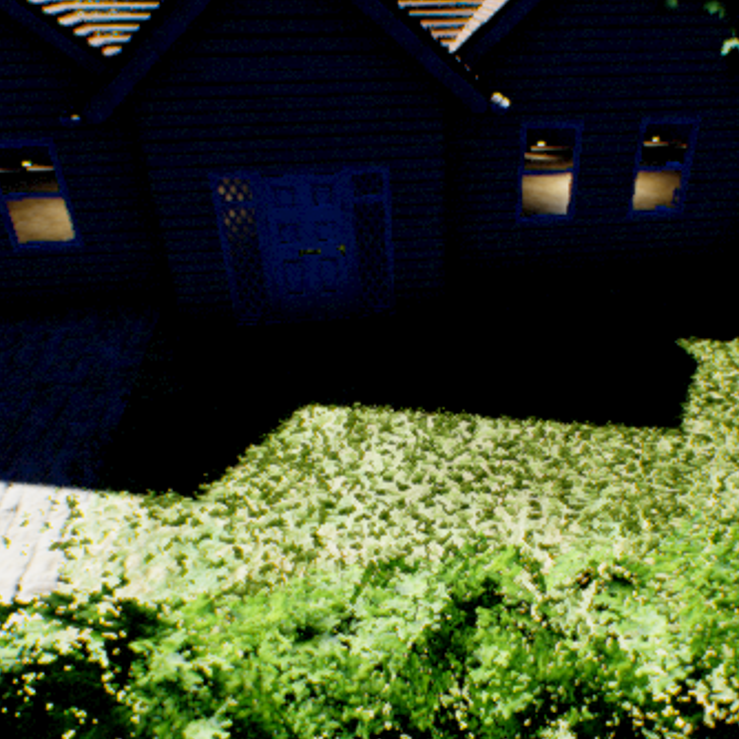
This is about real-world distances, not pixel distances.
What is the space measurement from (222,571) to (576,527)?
11.4 feet

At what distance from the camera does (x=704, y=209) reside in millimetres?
12486

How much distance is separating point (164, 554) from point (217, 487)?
3.53 ft

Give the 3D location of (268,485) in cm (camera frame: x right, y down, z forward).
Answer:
(-105, 129, 766)

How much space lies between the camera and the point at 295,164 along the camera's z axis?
1056 cm

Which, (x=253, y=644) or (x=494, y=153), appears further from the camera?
(x=494, y=153)

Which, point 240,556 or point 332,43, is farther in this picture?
point 332,43

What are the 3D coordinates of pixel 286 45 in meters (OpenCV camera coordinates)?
(-0.99, -4.08, 9.89)

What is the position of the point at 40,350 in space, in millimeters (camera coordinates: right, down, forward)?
(-4741, -180, 11056)

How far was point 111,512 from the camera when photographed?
7.55 metres

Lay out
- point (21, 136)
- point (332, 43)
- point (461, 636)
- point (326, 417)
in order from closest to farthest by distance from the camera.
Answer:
point (461, 636) < point (326, 417) < point (332, 43) < point (21, 136)

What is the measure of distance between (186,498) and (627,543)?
4.53 metres

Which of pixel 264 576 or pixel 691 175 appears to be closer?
pixel 264 576

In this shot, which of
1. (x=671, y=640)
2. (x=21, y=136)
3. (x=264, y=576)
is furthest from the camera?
(x=21, y=136)

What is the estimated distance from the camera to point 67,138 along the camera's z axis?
37.1 ft

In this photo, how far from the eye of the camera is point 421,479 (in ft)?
25.0

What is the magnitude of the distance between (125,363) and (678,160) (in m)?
16.6

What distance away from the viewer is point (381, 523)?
710 centimetres

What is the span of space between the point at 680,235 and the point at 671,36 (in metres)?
3.21

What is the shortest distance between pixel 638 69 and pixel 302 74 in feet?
17.4

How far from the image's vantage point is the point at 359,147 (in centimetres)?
1051

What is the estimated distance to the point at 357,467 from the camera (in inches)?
312

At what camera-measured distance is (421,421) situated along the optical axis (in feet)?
28.4
